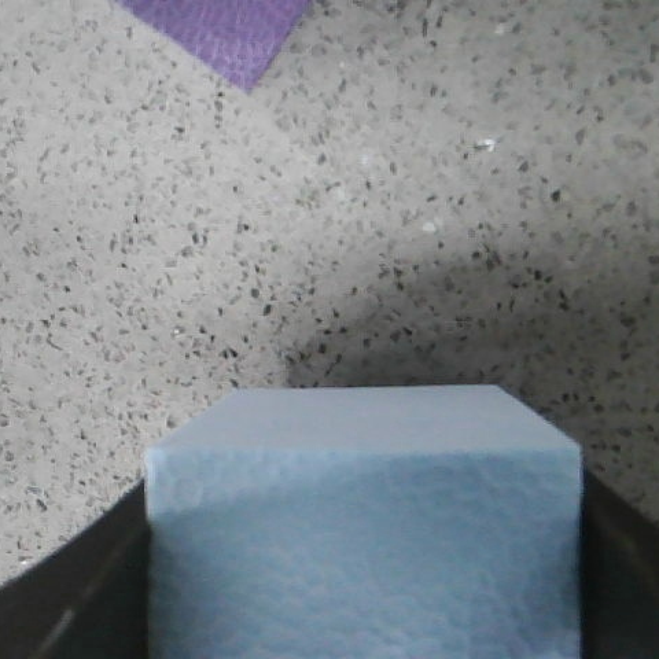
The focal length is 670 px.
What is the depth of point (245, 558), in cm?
8.6
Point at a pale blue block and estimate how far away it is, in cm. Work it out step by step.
Position in the image: (397, 522)
Endpoints: (150, 522), (578, 522)
Span in the image = 578 - 150 = 428 px
Actual span ≈ 5.7 cm
Distance from the camera = focal length * actual span / span in the image = 670 * 5.7 / 428 = 8.9 cm
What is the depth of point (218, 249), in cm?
16.9
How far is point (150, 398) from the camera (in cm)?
17.5
